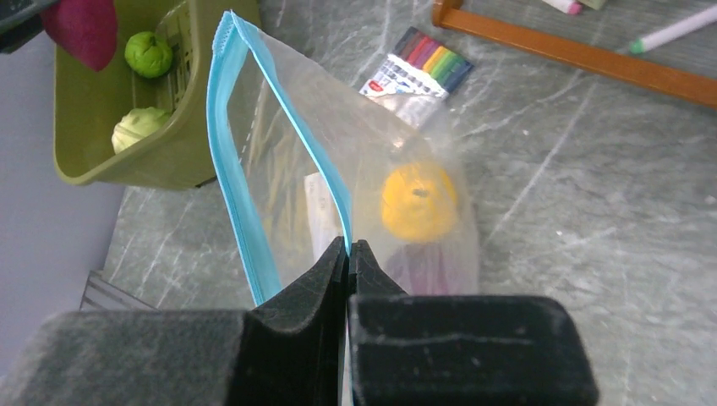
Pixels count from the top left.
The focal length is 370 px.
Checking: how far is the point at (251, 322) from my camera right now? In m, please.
It's about 0.036 metres away.

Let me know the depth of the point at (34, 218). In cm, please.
I'd say 59.1 centimetres.

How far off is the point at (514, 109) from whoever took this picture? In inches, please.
I'd estimate 15.3 inches.

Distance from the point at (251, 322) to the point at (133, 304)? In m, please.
They're about 0.713 metres apart.

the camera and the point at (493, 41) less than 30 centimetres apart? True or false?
False

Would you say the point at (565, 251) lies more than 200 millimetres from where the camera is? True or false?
True

